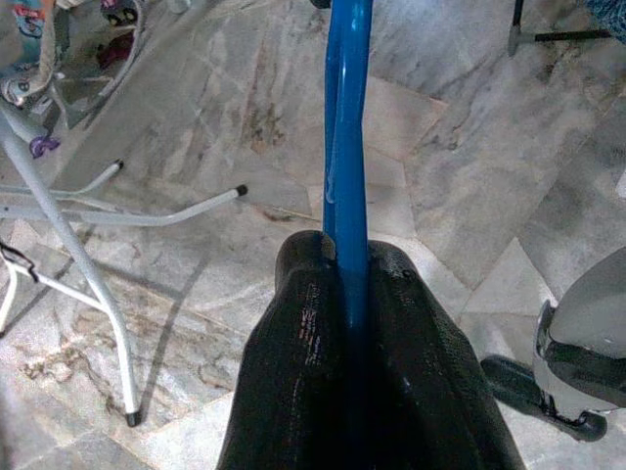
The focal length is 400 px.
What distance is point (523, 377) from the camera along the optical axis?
2.119ft

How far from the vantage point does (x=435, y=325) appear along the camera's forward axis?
0.065m

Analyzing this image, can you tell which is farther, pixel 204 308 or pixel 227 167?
pixel 227 167

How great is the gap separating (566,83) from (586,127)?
5.39 inches

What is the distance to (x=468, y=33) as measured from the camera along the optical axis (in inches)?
42.55

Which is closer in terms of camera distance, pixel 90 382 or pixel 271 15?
pixel 90 382

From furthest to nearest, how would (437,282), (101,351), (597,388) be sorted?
(101,351) > (437,282) > (597,388)

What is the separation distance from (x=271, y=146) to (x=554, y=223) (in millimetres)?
700

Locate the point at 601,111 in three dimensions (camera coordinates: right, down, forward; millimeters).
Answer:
(626, -270, 869)

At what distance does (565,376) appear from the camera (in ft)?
1.220

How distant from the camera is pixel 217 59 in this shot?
1.344 m

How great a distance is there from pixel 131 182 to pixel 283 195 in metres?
0.505

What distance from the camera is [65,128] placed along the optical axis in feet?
4.634

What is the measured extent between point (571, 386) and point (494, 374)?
12.51 inches

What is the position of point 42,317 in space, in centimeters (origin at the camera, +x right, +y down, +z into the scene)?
(-72.3, 22.1, 103.6)

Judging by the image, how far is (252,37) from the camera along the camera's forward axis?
1.347 meters

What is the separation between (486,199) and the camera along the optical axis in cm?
84.3

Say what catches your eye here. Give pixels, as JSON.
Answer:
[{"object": "blue bar", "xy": [343, 176]}]
